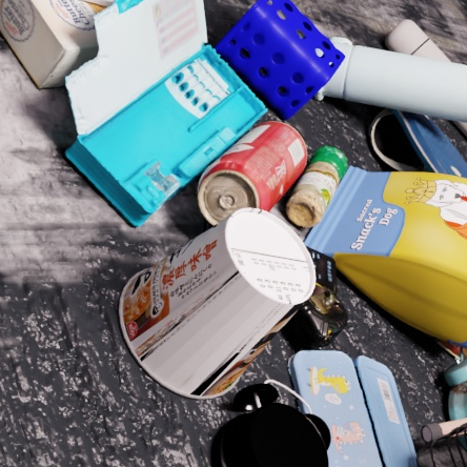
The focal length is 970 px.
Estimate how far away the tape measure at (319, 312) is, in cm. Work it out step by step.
Edge pixels: (334, 291), (292, 347)
Actual size ≈ 6.4 cm
Apparent size = √((334 - 292)² + (347 - 291)²) = 70 px
Depth = focal length × actual size / apparent size = 970 × 6.4 / 70 = 88.7 cm
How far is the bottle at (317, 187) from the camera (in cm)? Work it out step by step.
Edge pixels: (337, 147), (296, 226)
Actual size ≈ 9.2 cm
Apparent size = √((337 - 296)² + (226 - 147)²) = 89 px
Depth = focal length × actual size / apparent size = 970 × 9.2 / 89 = 100.3 cm
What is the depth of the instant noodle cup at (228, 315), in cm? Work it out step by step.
Edge pixels: (137, 362), (307, 248)
Actual size ≈ 16.2 cm
Apparent size = √((307 - 137)² + (362 - 248)²) = 205 px
Depth = focal length × actual size / apparent size = 970 × 16.2 / 205 = 76.7 cm
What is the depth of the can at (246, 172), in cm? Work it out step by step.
Edge pixels: (204, 219), (301, 135)
Actual size ≈ 12.0 cm
Apparent size = √((301 - 204)² + (219 - 135)²) = 128 px
Depth = focal length × actual size / apparent size = 970 × 12.0 / 128 = 90.9 cm
